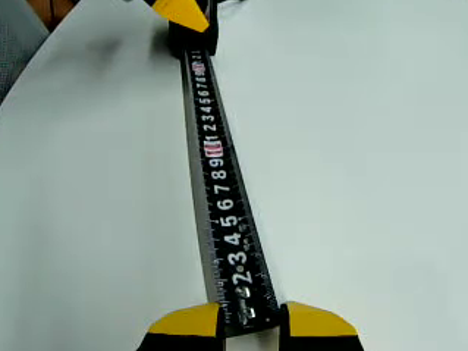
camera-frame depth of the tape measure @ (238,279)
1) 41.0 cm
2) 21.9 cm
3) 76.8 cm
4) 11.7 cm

4

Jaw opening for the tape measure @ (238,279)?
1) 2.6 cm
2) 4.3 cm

1

